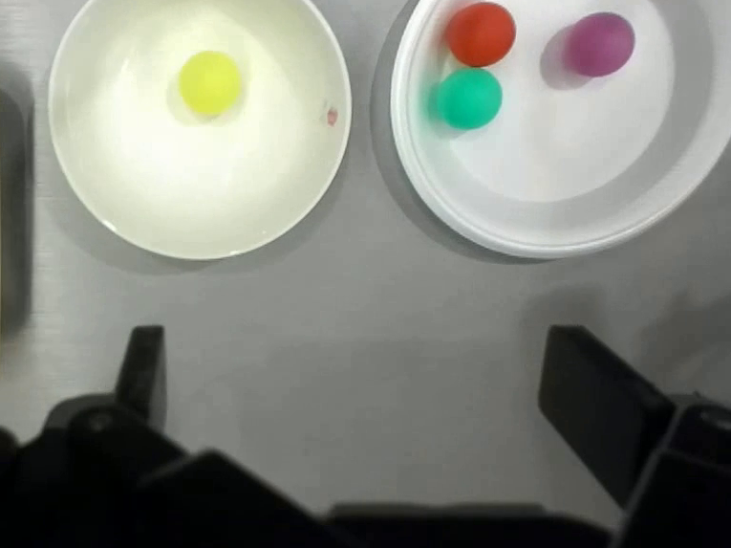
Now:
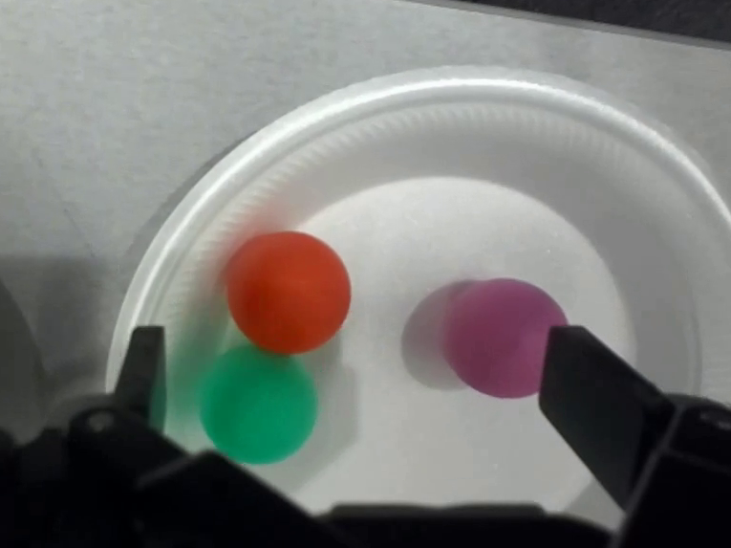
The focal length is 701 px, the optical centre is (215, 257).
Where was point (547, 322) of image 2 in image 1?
[623, 31]
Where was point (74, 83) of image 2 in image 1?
out of view
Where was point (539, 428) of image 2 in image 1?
[627, 110]
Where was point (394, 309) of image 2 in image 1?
[537, 46]
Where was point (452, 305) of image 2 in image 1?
[571, 37]
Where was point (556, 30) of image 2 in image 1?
out of view
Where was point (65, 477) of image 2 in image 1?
on the gripper
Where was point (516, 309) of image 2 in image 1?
[608, 24]
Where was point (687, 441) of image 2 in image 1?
on the gripper
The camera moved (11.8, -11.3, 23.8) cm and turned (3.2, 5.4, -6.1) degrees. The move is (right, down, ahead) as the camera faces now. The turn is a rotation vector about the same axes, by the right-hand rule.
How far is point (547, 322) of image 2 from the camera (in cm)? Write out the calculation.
Match in image 1: (623, 31)
Lens distortion: small
With the camera's turn undone = (623, 31) rotated by (-3.2, -5.4, 6.1) degrees = (552, 121)
Parallax in y = 121 - 322 = -201 px
Pixels from centre = 121 - 257 = -136 px
Depth = (focal length * move down - pixels from centre * move ahead) / parallax = (701 * (-11.3) - (-136) * 23.8) / (-201) = (-7921.3 - (-3236.8)) / (-201) = -4684.5 / (-201) = 23.3 cm
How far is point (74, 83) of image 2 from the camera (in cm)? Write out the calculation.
Match in image 1: out of view, so can't triangulate
Estimated depth: about 23.7 cm
